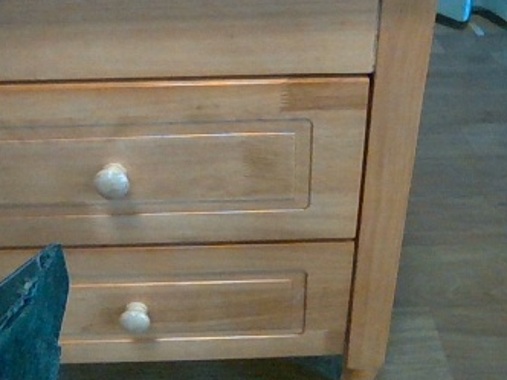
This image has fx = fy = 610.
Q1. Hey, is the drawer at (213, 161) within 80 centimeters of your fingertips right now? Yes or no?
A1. Yes.

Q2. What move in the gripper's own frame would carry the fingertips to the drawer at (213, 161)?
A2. 4.1 centimeters to the left / 17.8 centimeters down / 29.7 centimeters forward.

